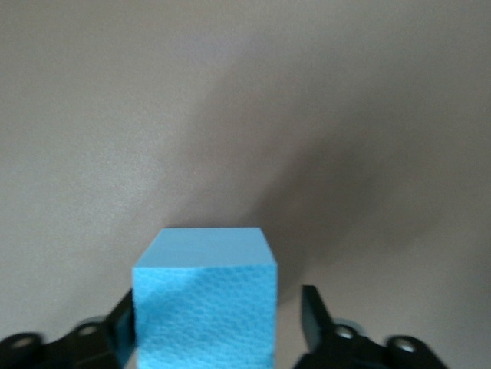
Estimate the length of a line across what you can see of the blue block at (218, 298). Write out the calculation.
Actual size ≈ 5.8 cm
Opposite edges: (133, 298), (276, 298)
Size in the image = 276 − 133 = 143 px
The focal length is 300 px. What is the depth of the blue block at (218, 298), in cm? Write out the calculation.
Distance from the camera = focal length × actual size ÷ size in the image = 300 × 5.8 ÷ 143 = 12.2 cm
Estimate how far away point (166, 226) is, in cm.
18.1
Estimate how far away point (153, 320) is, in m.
0.121
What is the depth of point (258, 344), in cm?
12.4
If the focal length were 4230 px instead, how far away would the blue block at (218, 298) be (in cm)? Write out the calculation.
Distance from the camera = focal length × actual size ÷ size in the image = 4230 × 5.8 ÷ 143 = 171.6 cm
